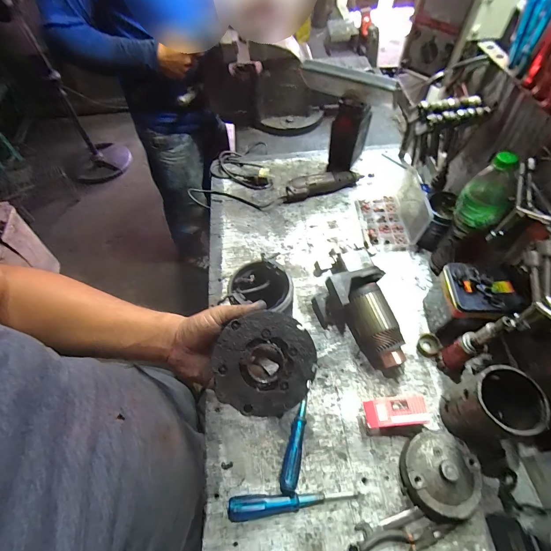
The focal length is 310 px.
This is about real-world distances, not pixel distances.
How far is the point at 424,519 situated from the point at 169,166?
1167 millimetres

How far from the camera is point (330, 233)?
0.779 metres

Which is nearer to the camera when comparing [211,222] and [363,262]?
[363,262]

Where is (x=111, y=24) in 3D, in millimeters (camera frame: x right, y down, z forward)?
(-427, -654, 814)

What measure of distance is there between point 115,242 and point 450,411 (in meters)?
1.922

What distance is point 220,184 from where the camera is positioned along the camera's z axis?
2.902ft

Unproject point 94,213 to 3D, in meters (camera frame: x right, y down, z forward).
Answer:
(-1.130, -0.387, 1.953)

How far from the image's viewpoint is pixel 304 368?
384 millimetres

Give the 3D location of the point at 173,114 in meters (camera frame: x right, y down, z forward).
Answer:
(-0.339, -0.534, 1.039)

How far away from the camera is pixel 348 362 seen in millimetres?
601

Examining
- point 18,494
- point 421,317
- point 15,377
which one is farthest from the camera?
point 421,317

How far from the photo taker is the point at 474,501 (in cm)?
45.2

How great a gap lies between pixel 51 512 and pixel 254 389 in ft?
0.676

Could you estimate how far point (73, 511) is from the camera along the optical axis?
0.231 metres

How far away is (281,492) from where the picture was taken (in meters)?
0.487

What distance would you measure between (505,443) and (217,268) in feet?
2.083

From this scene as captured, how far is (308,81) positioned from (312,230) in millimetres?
348

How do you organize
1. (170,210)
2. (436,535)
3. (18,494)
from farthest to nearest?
1. (170,210)
2. (436,535)
3. (18,494)

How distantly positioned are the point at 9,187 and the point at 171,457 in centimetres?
232.7

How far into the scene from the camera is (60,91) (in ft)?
5.341

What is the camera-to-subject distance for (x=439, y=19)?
0.663m

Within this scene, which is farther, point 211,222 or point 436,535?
point 211,222

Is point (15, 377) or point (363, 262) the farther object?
point (363, 262)
